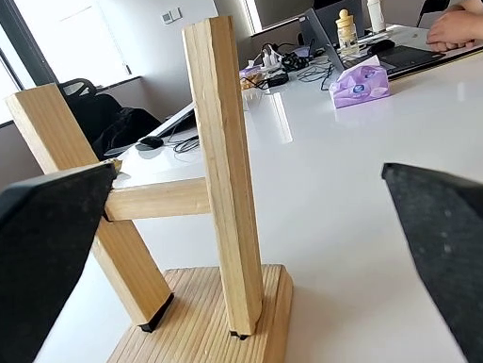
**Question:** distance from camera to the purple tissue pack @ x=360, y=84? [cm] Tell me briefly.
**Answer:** Relative to the camera, the purple tissue pack @ x=360, y=84 sits at a depth of 63.8 centimetres.

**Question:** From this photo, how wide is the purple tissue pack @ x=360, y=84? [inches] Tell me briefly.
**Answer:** A grasp on the purple tissue pack @ x=360, y=84 requires a jaw opening of about 3.3 inches.

